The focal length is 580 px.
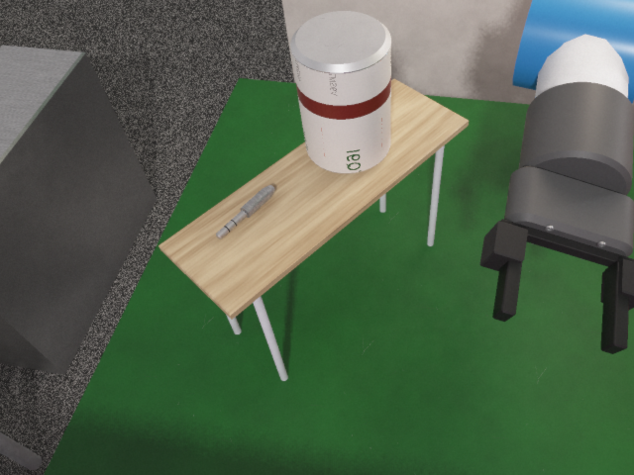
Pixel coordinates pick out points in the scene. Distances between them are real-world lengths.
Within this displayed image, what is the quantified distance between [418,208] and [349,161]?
227mm

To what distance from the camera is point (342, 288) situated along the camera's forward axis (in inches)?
24.35

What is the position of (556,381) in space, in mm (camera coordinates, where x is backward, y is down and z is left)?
(-532, 136, -226)

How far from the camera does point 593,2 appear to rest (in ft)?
1.280

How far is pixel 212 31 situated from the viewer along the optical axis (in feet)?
6.724

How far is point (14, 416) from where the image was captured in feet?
4.108

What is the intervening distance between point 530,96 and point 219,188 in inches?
25.68

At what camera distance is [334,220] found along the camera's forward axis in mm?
458

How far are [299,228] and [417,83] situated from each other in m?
0.735

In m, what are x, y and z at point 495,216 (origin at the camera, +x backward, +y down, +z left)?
(-0.657, -0.025, -0.207)

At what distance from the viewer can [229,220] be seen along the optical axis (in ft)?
1.536

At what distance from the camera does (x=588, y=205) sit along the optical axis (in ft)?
1.144

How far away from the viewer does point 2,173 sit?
41.16 inches

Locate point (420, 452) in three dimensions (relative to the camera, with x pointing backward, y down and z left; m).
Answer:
(-0.507, 0.191, -0.092)

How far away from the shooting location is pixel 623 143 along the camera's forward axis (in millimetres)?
349
